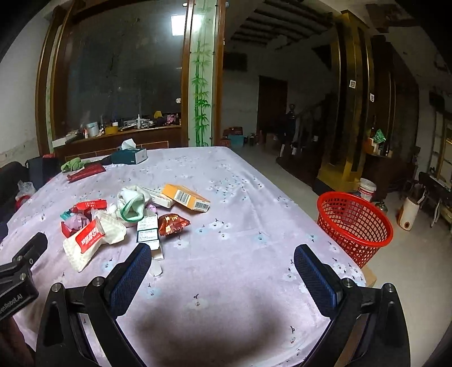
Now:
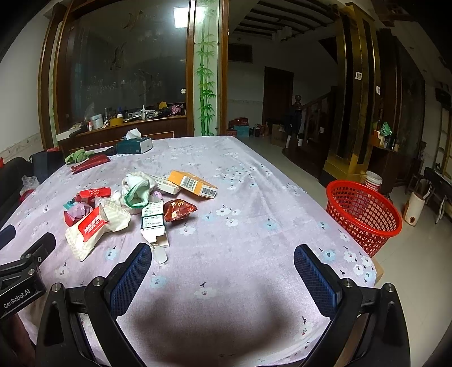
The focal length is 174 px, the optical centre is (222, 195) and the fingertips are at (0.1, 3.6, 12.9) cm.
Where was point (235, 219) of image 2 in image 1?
[227, 233]
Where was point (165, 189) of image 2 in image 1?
[159, 202]
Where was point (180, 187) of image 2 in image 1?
[174, 201]
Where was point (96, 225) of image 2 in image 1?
[93, 237]
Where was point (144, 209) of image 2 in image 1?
[139, 222]
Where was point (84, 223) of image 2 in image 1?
[82, 235]
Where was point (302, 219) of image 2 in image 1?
[292, 231]
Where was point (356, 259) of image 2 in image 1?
[345, 270]
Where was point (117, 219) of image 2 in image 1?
[113, 232]
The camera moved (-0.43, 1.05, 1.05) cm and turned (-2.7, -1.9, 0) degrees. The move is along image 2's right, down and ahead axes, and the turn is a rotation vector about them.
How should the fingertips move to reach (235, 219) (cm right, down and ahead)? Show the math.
Same point in image 1: (227, 233)
Lens distortion: small
With the camera's turn undone = (227, 233) rotated by (2.7, 1.9, 0) degrees = (233, 225)
Disparity in y = 225 - 219 = 6 px, too small to triangulate
Depth: about 27.8 cm
Right of the camera: about 2.0 cm
Down from the camera: about 4.0 cm
From the fingertips = (right, down, depth) - fingertips = (2.0, 4.0, 27.8) - (0.1, 3.6, 12.9) = (1.9, 0.4, 14.9) cm
If I closed now, would that point be between the fingertips? no
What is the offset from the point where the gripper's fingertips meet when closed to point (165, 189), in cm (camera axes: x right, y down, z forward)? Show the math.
Same point in image 1: (159, 202)
Lens distortion: small
With the camera's turn undone = (159, 202) rotated by (2.7, 1.9, 0) degrees = (165, 194)
Disparity in y = 194 - 189 = 5 px, too small to triangulate
Depth: about 32.3 cm
Right of the camera: about -11.2 cm
Down from the camera: about -1.2 cm
From the fingertips = (right, down, depth) - fingertips = (-11.2, -1.2, 32.3) - (0.1, 3.6, 12.9) = (-11.3, -4.8, 19.4) cm
If I closed now, would that point be between the fingertips? no
